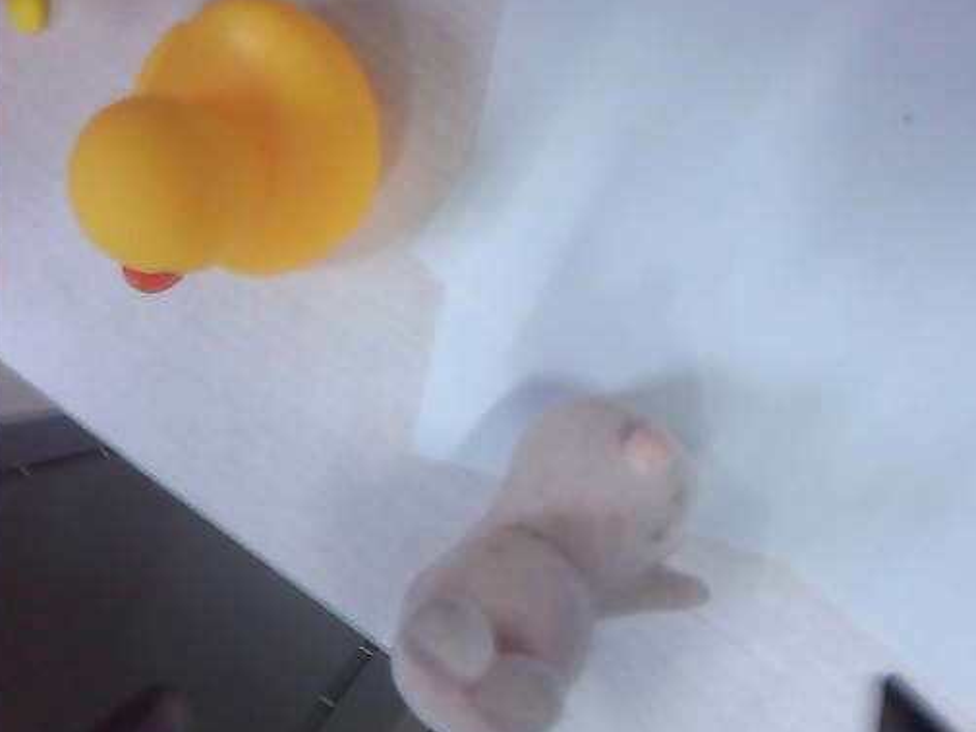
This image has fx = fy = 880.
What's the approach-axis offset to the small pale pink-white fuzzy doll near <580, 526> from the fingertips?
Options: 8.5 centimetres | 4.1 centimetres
4.1 centimetres
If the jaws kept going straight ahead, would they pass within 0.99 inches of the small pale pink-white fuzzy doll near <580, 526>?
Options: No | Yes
Yes
